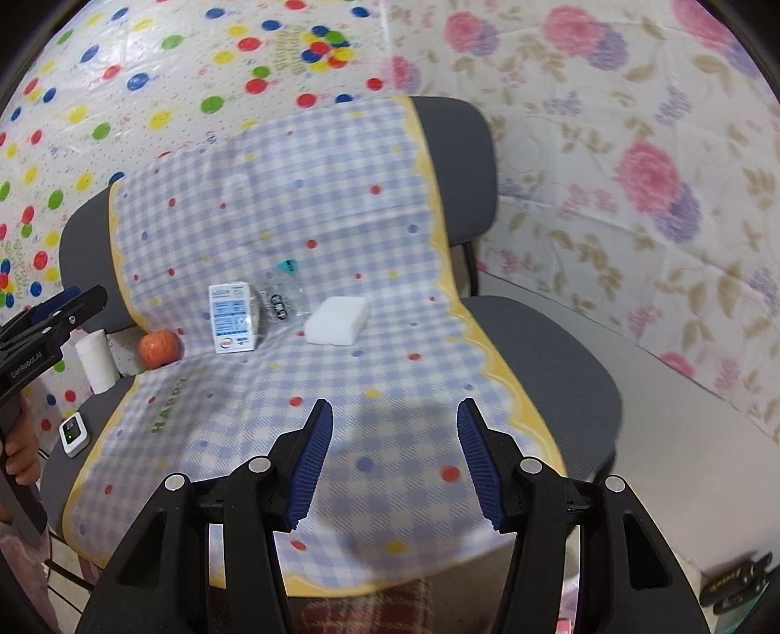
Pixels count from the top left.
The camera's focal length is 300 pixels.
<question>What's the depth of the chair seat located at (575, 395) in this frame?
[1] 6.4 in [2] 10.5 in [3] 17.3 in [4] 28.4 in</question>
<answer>2</answer>
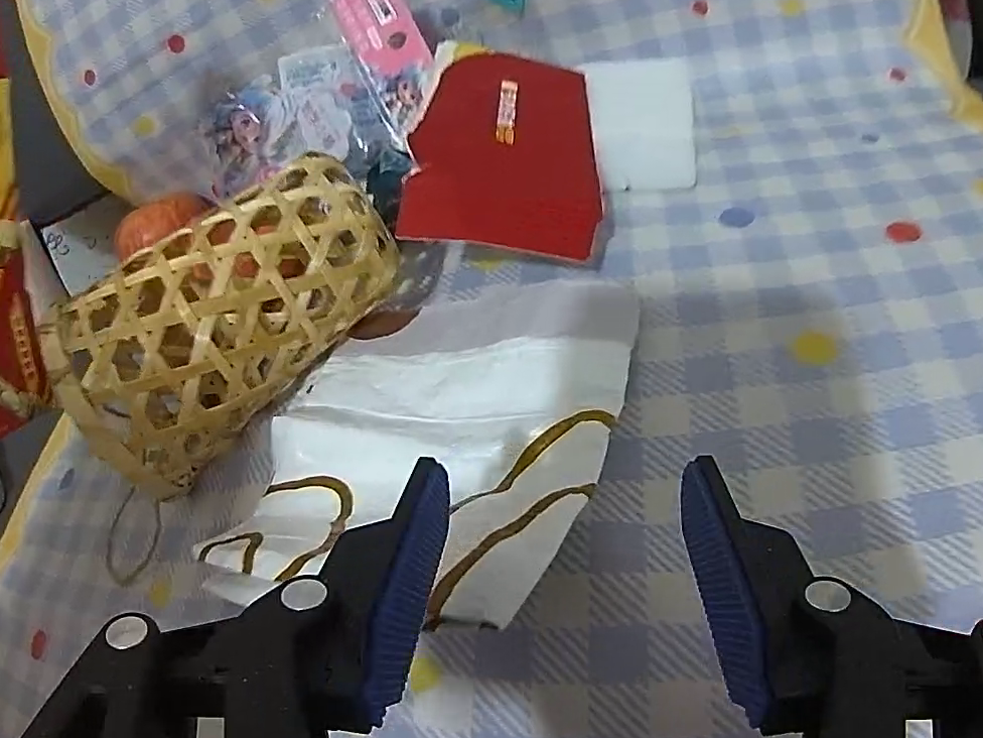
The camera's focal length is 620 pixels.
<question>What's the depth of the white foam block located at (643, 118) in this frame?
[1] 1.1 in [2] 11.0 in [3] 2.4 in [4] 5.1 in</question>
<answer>2</answer>
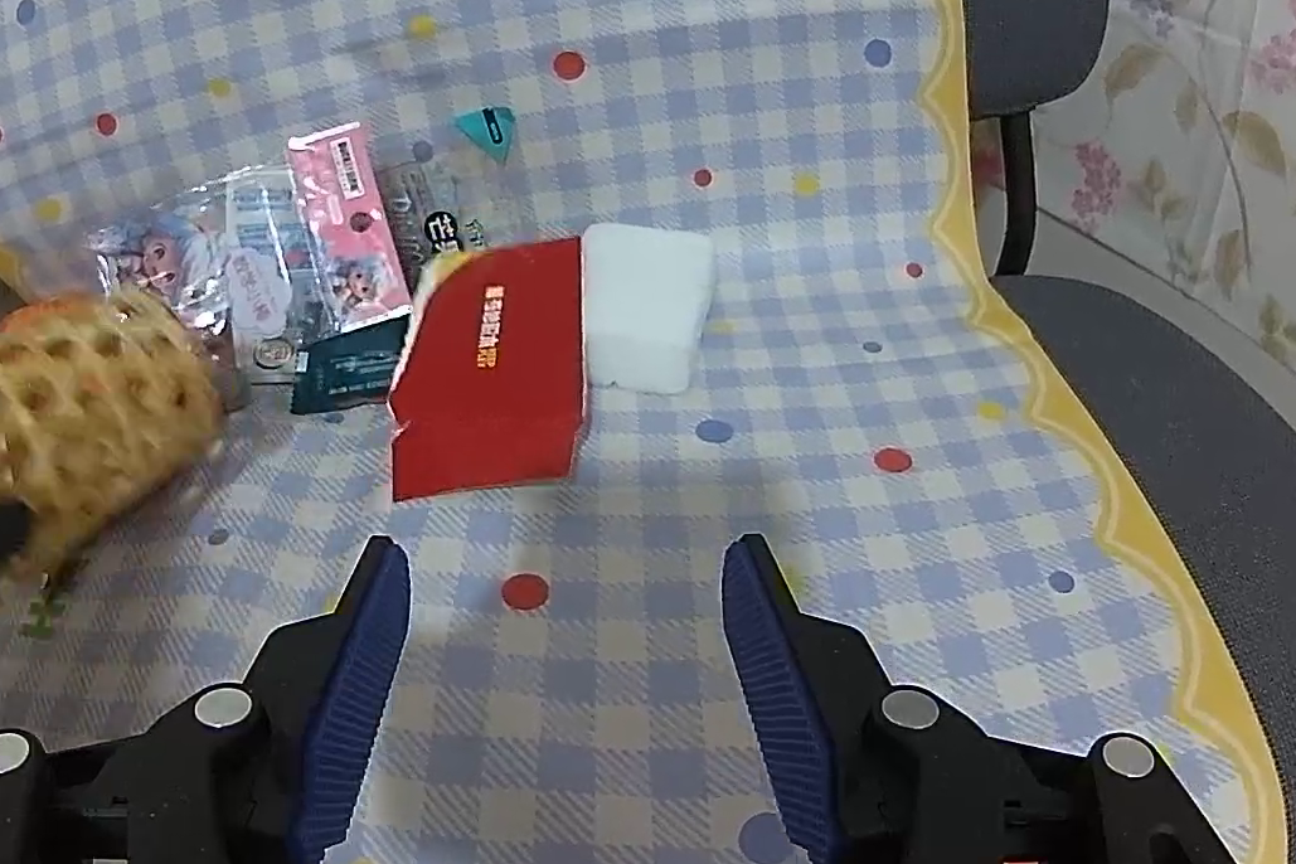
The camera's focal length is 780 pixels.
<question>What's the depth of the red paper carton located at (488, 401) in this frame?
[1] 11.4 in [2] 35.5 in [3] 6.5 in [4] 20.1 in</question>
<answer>1</answer>
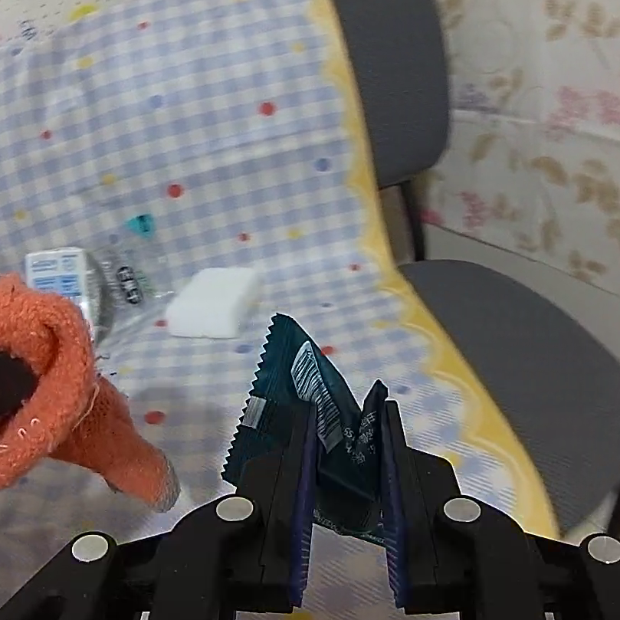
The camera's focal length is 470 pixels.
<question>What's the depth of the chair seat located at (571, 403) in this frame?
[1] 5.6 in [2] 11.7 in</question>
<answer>2</answer>
